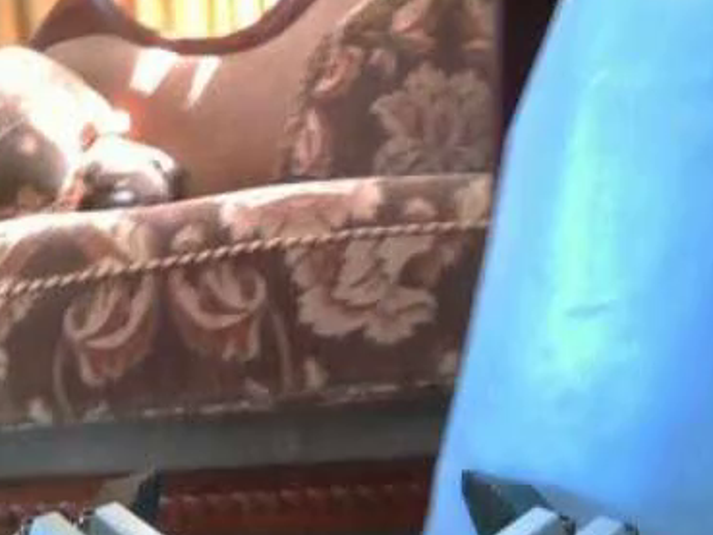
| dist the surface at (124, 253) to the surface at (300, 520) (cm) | 40.7 |
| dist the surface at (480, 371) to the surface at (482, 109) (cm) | 128.9 |
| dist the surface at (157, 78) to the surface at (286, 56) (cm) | 35.9 |
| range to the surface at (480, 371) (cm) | 22.9 |
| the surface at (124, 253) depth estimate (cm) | 86.1 |
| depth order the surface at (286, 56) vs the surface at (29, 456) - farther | surface at (286, 56) |
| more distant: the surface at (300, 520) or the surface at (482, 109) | surface at (482, 109) |
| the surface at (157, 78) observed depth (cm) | 168.4 |
